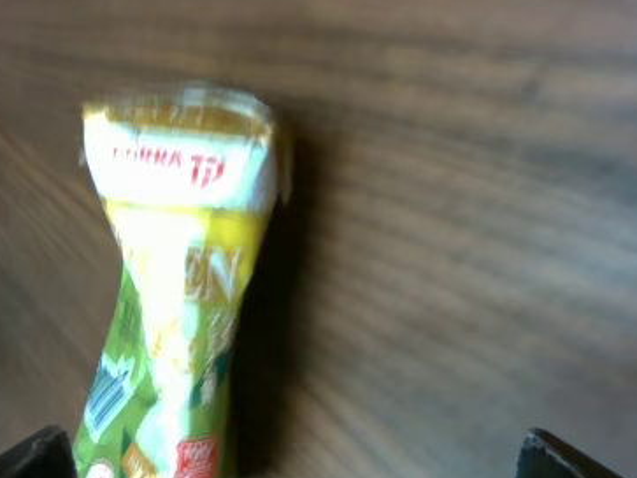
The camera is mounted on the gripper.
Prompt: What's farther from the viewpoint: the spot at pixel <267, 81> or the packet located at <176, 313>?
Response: That's the spot at pixel <267, 81>.

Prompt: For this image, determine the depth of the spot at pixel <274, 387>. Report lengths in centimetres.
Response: About 19.0 cm from the camera.

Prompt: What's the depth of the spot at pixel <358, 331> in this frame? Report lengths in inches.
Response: It's 6.7 in away.

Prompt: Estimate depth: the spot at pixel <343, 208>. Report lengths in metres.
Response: About 0.171 m from the camera.

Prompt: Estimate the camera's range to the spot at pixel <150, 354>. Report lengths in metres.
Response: Its depth is about 0.150 m.

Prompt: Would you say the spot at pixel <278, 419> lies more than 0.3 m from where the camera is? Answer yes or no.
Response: No.

